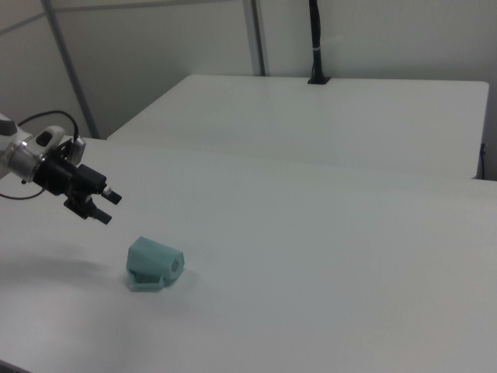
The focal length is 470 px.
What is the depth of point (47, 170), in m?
0.961
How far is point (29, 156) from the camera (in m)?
0.951
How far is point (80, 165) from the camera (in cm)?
95.9
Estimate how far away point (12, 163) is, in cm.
95.1
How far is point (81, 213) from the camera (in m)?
1.048
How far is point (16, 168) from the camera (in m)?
0.955
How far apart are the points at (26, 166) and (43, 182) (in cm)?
4.6
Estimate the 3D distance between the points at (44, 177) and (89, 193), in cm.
9.5
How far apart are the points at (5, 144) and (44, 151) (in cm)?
8.2
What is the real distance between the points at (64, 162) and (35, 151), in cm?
5.9
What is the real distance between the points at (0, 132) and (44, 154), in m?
0.106
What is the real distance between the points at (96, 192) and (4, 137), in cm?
19.7
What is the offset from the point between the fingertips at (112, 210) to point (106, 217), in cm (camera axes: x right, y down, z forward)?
-2.3, 1.7, 3.3
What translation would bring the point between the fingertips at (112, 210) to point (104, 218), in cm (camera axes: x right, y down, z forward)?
-2.7, 2.0, 2.8
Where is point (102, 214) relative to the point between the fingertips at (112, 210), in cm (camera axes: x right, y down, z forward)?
-3.2, 1.0, 3.2
